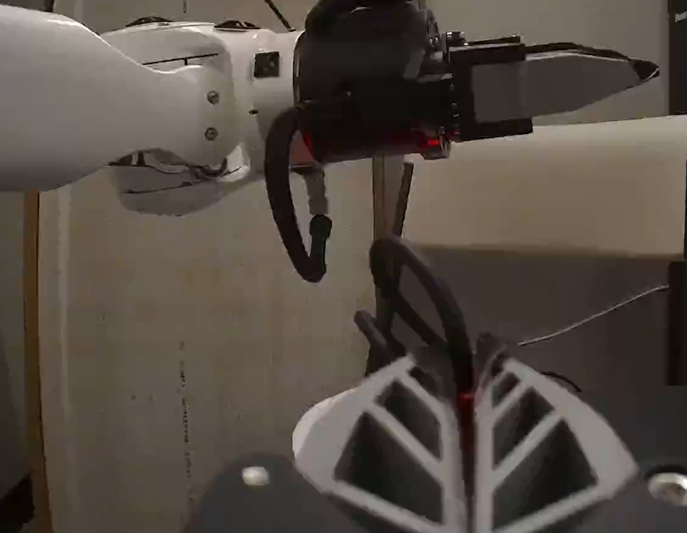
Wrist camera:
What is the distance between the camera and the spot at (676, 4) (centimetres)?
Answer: I'd estimate 98.2 centimetres.
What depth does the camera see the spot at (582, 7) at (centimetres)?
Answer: I'd estimate 105.7 centimetres.
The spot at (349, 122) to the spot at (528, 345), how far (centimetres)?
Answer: Around 103.4 centimetres, point to point.
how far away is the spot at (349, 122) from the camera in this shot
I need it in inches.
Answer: Roughly 11.3 inches from the viewpoint.
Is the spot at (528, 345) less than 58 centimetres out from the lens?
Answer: No
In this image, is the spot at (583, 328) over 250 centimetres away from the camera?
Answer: No
